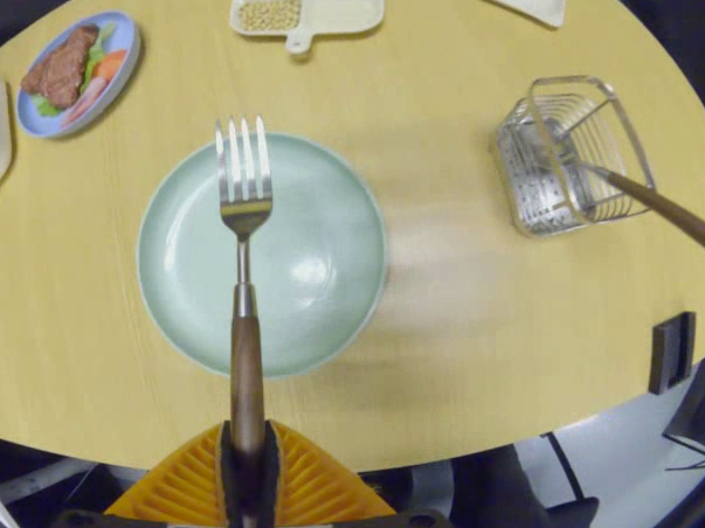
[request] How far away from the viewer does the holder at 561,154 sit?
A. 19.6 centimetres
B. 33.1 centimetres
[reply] A
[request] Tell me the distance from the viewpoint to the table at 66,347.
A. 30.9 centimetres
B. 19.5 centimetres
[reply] A
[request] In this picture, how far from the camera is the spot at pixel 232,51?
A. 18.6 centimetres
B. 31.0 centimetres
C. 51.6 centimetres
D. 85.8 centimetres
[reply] B
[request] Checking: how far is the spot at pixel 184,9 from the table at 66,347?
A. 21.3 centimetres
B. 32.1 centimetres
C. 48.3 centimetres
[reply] C
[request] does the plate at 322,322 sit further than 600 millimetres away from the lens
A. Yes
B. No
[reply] B
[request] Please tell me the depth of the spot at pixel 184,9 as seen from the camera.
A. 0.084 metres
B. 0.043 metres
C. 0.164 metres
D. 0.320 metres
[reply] D
